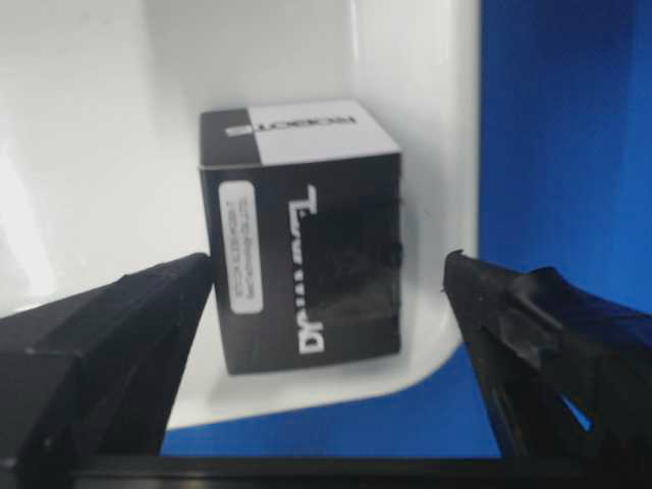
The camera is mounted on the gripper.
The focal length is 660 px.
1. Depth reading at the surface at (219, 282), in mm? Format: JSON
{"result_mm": 159}
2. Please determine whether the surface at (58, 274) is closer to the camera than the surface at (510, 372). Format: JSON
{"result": false}
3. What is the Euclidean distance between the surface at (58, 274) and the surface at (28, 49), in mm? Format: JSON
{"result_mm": 70}
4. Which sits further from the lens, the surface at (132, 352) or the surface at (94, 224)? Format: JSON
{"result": "surface at (94, 224)"}
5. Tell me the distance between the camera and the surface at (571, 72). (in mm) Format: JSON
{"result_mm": 213}
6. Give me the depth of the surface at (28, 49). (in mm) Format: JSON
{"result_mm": 183}
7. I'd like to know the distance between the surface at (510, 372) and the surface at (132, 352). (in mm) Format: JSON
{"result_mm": 71}
